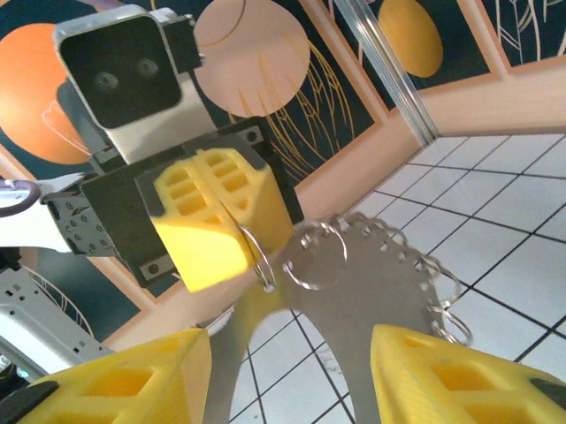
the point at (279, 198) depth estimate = 14.1 cm
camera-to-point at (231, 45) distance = 73.1 cm
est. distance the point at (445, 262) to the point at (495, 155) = 25.7 cm
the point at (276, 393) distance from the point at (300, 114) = 57.1 cm
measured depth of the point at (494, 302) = 37.4 cm
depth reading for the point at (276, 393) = 47.1 cm
